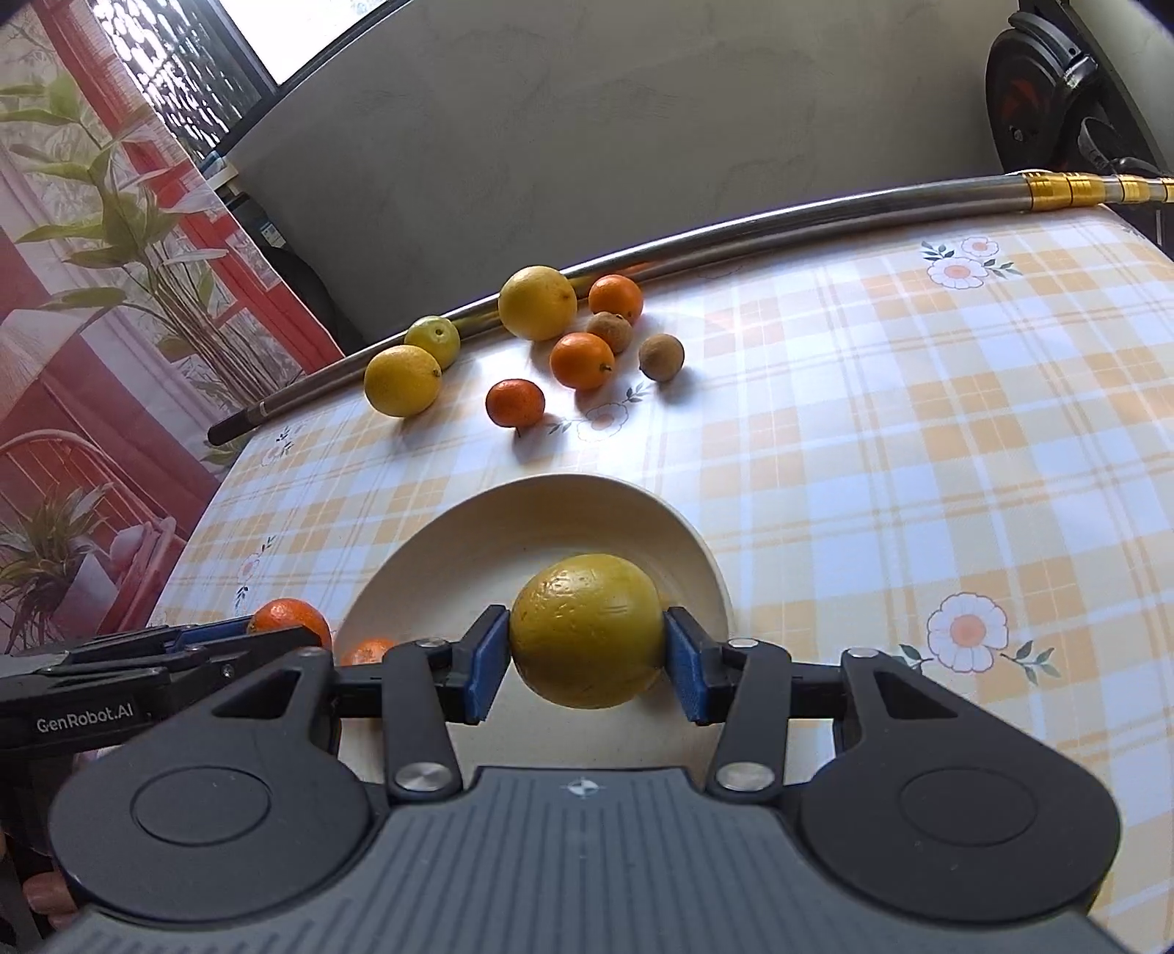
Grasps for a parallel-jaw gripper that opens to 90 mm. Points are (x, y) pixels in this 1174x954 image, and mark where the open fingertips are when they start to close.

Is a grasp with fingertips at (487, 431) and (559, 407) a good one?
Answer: Yes

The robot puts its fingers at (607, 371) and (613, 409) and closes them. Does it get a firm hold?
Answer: No

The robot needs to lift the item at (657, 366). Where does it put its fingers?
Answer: [[619, 386], [716, 354]]

